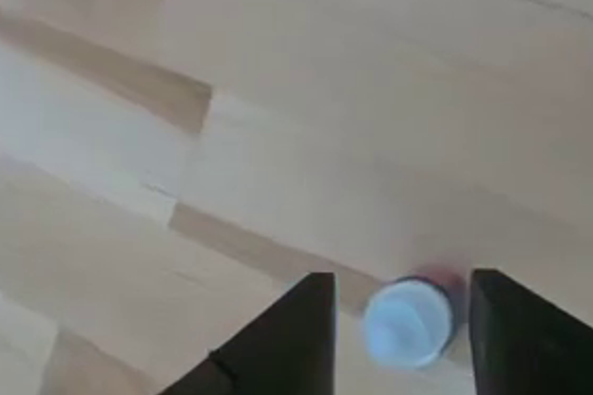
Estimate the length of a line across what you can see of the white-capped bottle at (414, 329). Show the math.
True size ≈ 2.0 cm
Opposite edges: (414, 273), (414, 368)
Size in pixels = 368 − 273 = 95 px
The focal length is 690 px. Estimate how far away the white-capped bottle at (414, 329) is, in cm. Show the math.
Depth = focal length × true size / size in pixels = 690 × 2.0 / 95 = 14.5 cm
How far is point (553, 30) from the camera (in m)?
0.172
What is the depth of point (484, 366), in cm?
9.6
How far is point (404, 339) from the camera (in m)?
0.147
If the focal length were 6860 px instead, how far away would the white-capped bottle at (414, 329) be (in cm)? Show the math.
Depth = focal length × true size / size in pixels = 6860 × 2.0 / 95 = 144.4 cm
